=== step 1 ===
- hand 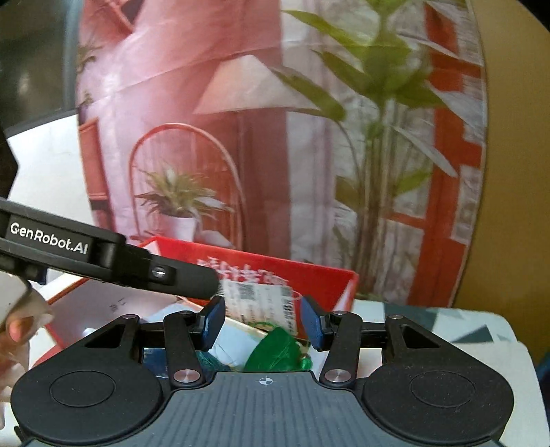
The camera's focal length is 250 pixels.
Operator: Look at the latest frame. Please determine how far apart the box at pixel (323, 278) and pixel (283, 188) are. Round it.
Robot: 0.30 m
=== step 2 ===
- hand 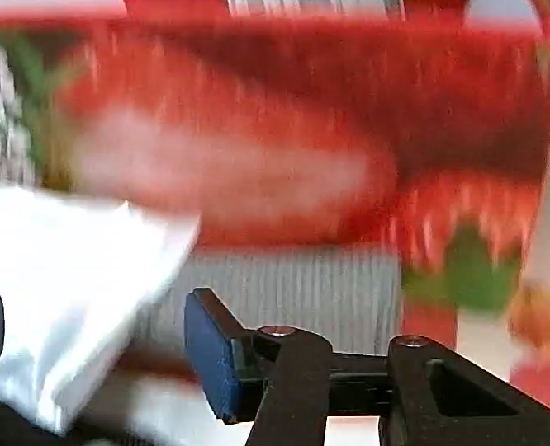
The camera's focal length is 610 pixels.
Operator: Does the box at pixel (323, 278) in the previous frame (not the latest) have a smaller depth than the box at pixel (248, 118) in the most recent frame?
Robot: no
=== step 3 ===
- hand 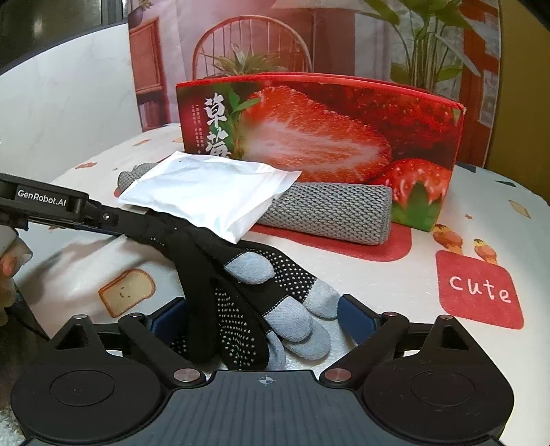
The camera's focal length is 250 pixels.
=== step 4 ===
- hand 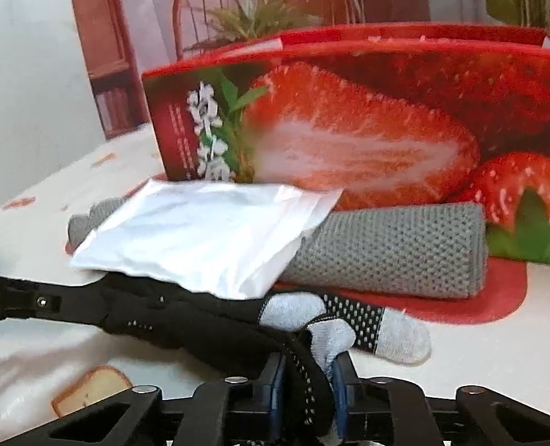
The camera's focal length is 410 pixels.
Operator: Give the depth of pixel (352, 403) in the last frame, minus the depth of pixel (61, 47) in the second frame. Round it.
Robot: -0.16 m
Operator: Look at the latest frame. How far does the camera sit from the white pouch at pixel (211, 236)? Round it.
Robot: 0.26 m
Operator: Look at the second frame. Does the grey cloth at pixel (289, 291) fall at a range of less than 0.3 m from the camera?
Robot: yes
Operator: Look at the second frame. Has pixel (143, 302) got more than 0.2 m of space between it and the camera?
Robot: yes
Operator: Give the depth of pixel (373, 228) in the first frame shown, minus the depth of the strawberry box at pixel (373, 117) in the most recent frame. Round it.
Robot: 0.25 m
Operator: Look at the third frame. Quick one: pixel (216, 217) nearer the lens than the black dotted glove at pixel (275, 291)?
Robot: no
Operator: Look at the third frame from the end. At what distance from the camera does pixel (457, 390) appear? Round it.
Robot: 0.09 m
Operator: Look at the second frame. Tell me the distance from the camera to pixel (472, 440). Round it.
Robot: 0.07 m
